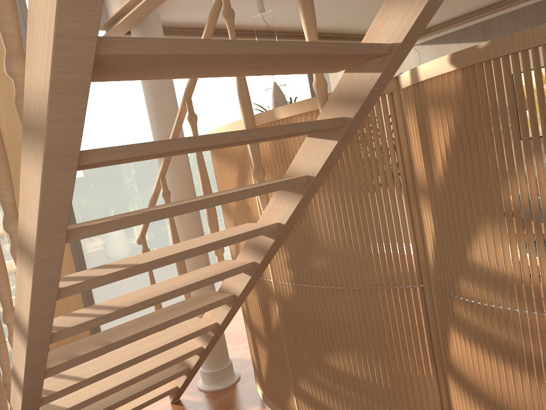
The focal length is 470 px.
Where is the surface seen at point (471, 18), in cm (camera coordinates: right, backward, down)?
(191, -457, -180)

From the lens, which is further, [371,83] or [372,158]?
[372,158]

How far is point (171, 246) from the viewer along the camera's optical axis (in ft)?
5.80

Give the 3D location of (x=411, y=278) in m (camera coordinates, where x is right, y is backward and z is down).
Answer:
(0.53, -1.80, 0.28)

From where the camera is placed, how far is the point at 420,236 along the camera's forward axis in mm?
1755

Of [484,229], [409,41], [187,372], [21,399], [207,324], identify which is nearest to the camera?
[409,41]

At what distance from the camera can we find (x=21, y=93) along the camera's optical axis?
3.29ft

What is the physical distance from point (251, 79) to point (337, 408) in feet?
14.5

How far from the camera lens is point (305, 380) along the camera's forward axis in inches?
87.3

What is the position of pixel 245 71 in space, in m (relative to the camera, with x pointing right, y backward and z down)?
(-0.07, -1.21, -0.34)

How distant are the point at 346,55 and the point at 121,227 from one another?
75cm

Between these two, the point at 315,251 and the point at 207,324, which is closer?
the point at 315,251

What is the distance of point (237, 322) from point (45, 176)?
3.69 meters

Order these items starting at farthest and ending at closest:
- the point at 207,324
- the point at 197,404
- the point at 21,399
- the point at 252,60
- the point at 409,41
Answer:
the point at 197,404 → the point at 207,324 → the point at 21,399 → the point at 409,41 → the point at 252,60

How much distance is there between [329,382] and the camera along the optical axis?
2101 millimetres

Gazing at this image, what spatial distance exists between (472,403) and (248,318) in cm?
131

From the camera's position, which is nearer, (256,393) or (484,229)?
(484,229)

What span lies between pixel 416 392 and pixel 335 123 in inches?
44.2

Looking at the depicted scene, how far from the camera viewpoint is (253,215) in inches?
90.7

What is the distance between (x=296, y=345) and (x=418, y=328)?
631 millimetres

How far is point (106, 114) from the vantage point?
4.58m

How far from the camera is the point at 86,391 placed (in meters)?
2.28

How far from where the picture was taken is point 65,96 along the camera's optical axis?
2.71ft
